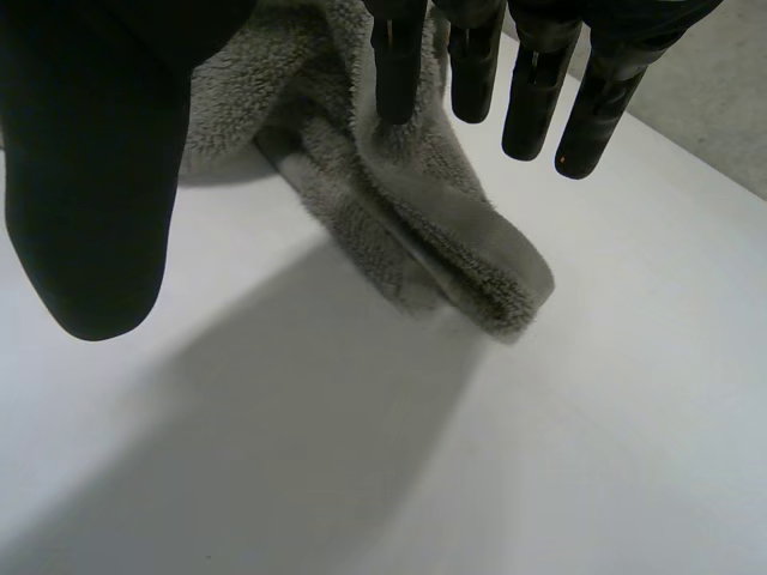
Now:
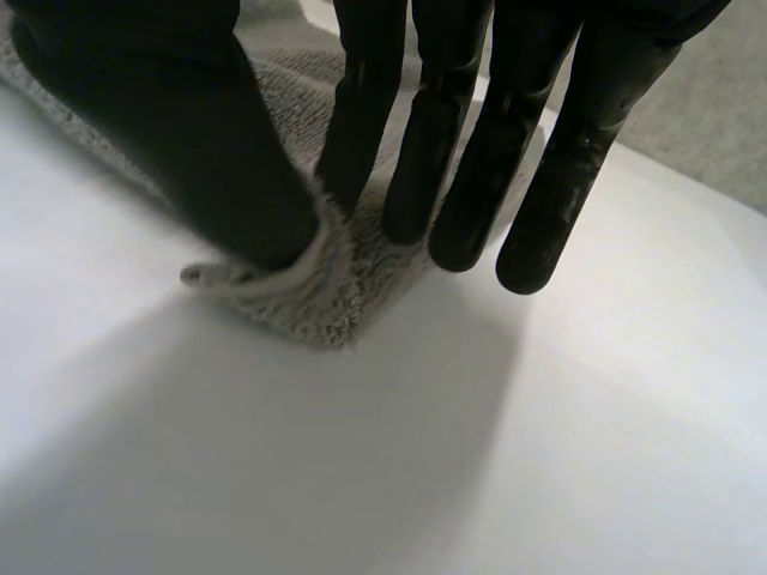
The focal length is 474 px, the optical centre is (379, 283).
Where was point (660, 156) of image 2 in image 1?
[763, 190]
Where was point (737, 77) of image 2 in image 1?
out of view
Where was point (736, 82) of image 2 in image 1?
out of view
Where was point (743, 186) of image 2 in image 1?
out of view
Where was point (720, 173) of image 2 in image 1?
out of view
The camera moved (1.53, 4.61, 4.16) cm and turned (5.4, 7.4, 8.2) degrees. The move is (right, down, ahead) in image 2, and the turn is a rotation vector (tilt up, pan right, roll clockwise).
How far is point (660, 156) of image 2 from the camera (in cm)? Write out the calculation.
Same point in image 1: (763, 190)
Lens distortion: small
Without the rotation = (763, 190) rotated by (-5.4, -7.4, -8.2) degrees = (654, 198)
Disparity in y = 198 - 156 = 42 px
Pixels from centre = 198 - 283 = -85 px
Depth = (focal length * move down - pixels from centre * move ahead) / disparity = (474 * 4.61 - (-85) * 4.16) / 42 = (2185.14 - (-353.6)) / 42 = 2538.74 / 42 = 60.4 cm
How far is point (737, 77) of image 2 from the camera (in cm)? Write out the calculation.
Same point in image 1: out of view, so can't triangulate
Depth ≈ 54.5 cm
